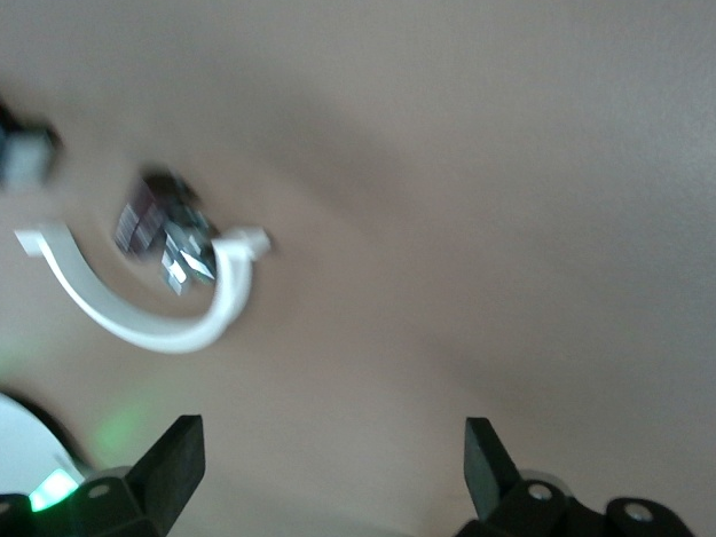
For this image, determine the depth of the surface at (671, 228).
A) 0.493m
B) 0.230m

B)

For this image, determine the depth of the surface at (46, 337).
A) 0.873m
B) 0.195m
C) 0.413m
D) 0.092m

C)

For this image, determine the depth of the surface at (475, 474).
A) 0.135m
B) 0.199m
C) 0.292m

A)

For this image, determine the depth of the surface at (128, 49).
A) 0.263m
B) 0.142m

A)

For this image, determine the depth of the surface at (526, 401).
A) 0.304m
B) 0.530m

A)

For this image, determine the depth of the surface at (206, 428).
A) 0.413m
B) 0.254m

A)

